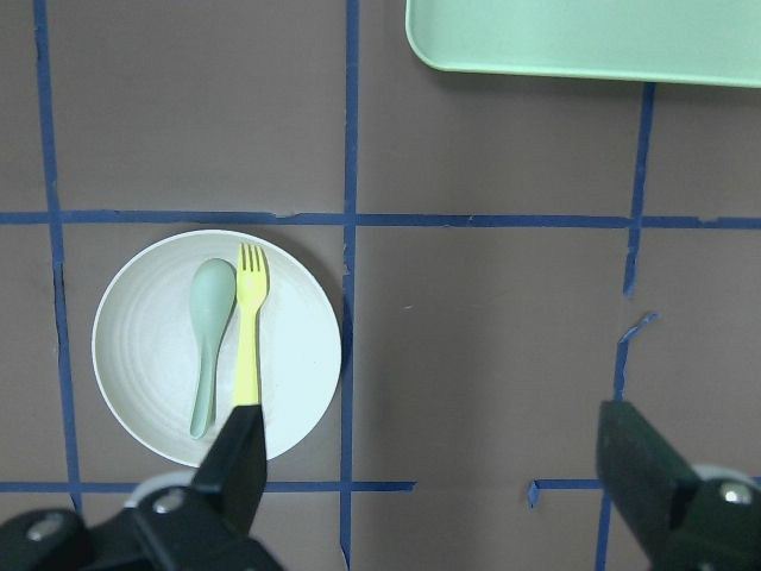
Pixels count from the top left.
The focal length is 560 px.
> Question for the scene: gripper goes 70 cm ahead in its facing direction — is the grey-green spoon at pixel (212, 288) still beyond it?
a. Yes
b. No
b
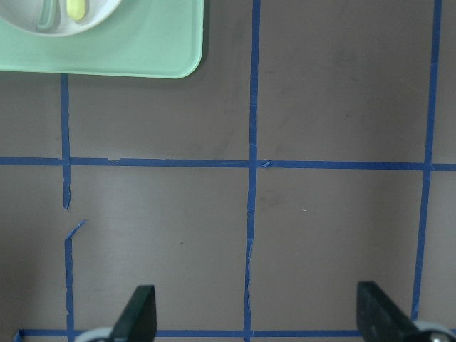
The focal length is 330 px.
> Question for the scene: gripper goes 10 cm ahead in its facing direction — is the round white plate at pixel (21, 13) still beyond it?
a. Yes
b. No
a
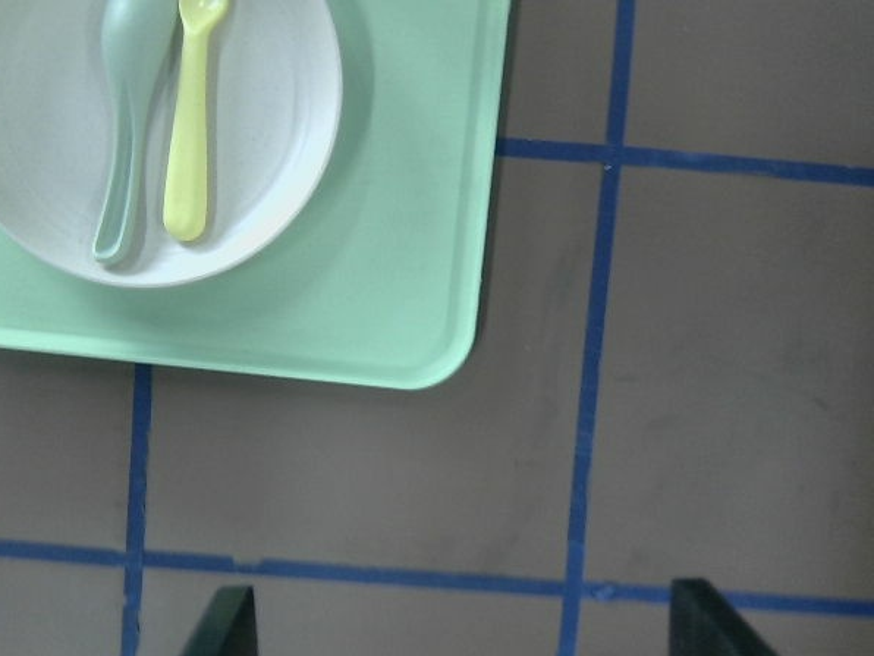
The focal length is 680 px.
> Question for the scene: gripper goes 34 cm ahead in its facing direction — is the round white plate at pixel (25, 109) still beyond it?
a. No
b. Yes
a
